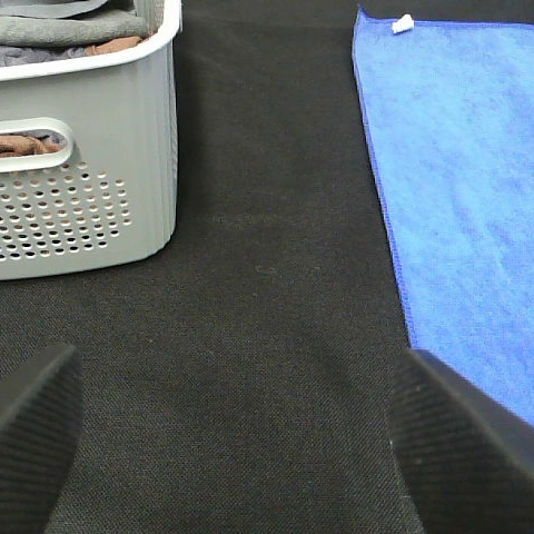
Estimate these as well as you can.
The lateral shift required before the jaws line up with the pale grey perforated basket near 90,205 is 9.9 centimetres left.
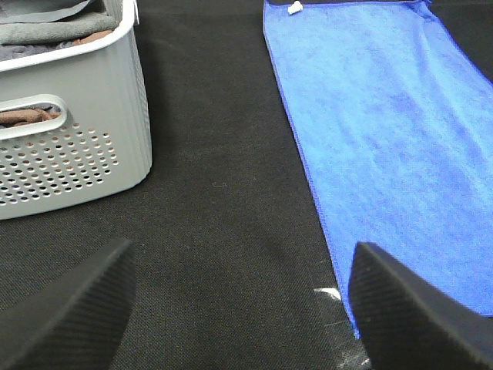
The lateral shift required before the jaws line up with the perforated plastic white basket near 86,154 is 14.9 centimetres left.
